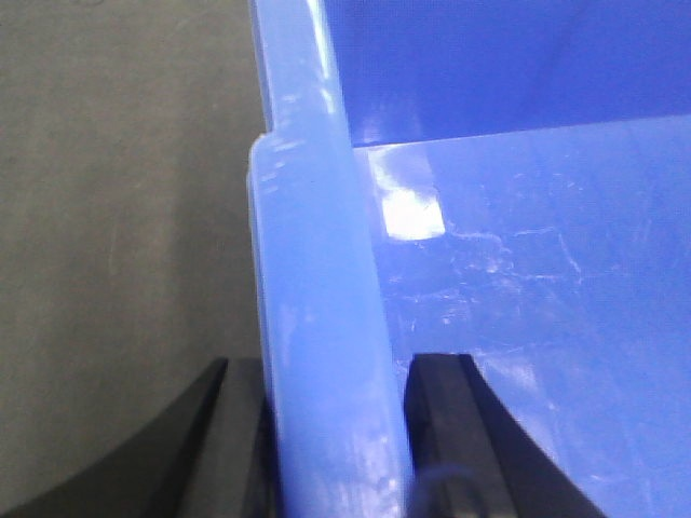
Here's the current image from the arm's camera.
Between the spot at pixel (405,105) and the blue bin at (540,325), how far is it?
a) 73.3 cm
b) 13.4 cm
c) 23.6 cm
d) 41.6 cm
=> b)
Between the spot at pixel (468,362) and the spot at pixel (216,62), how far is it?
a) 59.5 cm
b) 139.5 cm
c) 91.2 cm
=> a)
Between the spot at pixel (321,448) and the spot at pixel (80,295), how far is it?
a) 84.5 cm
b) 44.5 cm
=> b)
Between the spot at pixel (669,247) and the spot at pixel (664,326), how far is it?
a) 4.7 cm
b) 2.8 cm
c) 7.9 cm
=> a)
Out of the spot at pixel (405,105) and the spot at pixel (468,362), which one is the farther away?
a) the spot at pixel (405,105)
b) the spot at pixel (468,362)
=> a)
